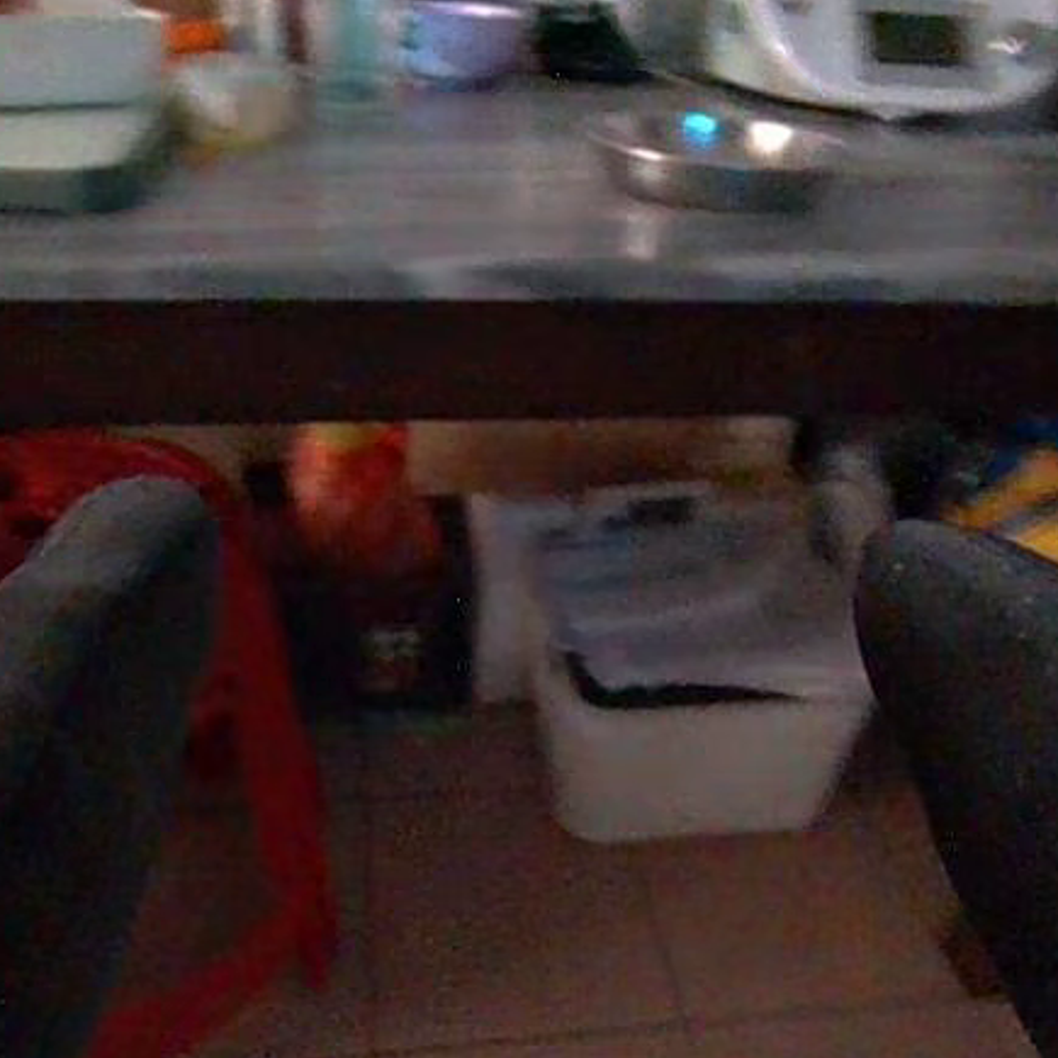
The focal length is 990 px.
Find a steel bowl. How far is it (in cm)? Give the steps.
Pixel: (740, 171)
Edge pixels: (599, 151), (832, 172)
Size in the image = √((832 − 599)² + (172 − 151)²) = 234 px
Actual size ≈ 12.9 cm
Depth = focal length × actual size ÷ size in the image = 990 × 12.9 ÷ 234 = 54.6 cm
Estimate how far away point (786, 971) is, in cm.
92.2
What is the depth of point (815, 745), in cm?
100.6
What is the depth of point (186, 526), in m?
0.090
